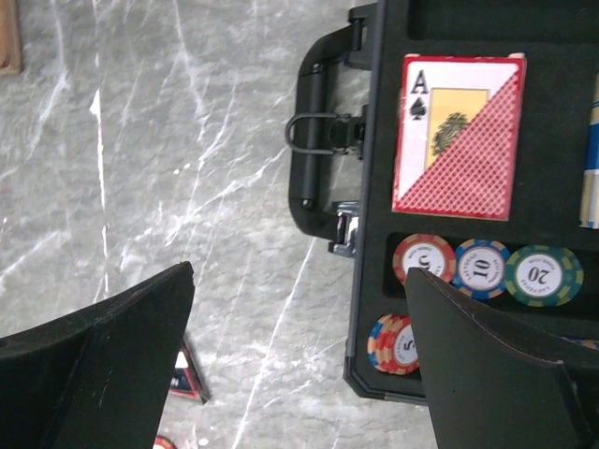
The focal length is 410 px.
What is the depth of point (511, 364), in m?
0.07
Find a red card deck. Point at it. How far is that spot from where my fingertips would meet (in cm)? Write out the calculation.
Where the fingertips would meet: pixel (297, 273), depth ≈ 14.9 cm
Red card deck: pixel (461, 91), depth ≈ 22.9 cm
Forward = object depth − fingertip depth = 22.9 − 14.9 = 8.0 cm
Right of the fingertips ≈ 9.0 cm
Down from the fingertips ≈ -9.3 cm
Total distance = √(forward² + right² + down²) = √(8.0² + 9.0² + (-9.3)²) = 15.2 cm
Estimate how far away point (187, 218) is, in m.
0.33
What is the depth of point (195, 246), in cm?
33.1
